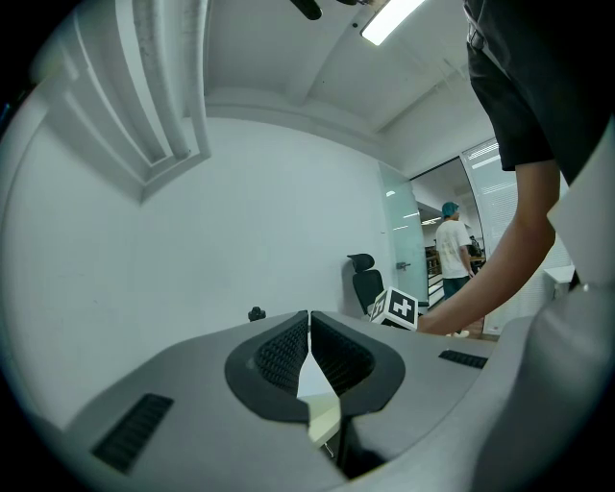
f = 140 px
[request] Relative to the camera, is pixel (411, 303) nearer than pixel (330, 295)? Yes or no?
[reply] yes
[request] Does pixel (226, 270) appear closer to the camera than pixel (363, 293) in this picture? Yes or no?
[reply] yes
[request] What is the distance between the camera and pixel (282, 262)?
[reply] 1134 mm
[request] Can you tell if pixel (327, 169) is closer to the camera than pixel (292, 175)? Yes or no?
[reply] no
